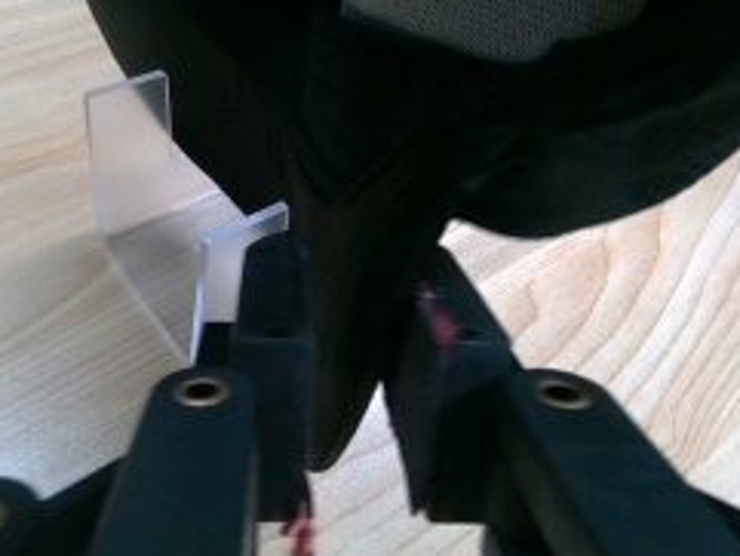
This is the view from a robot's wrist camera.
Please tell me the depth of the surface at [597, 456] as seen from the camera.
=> Roughly 6.6 cm.
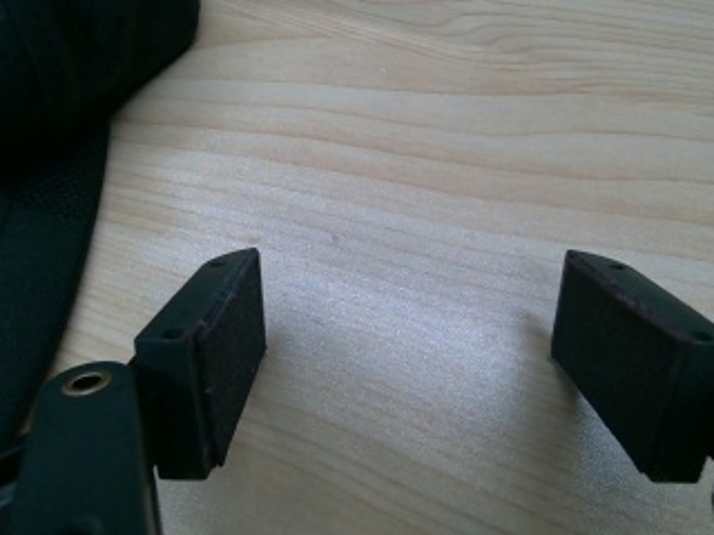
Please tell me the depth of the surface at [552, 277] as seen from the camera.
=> Roughly 11.2 cm.
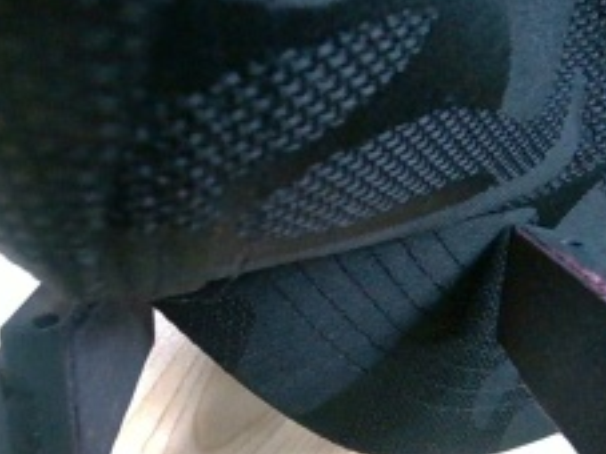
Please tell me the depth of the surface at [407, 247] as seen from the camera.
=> Roughly 9.9 cm.
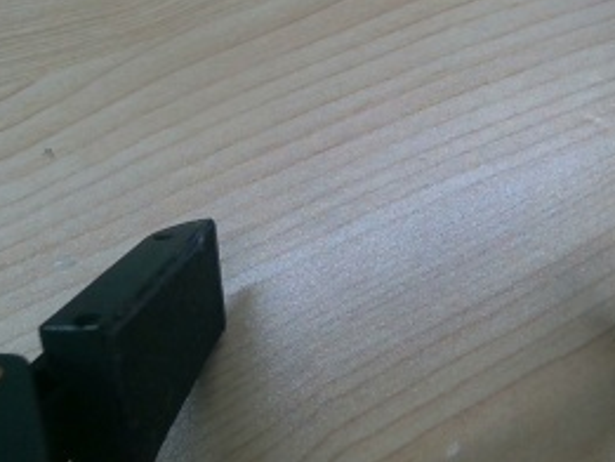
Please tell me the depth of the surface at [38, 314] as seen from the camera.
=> Roughly 11.2 cm.
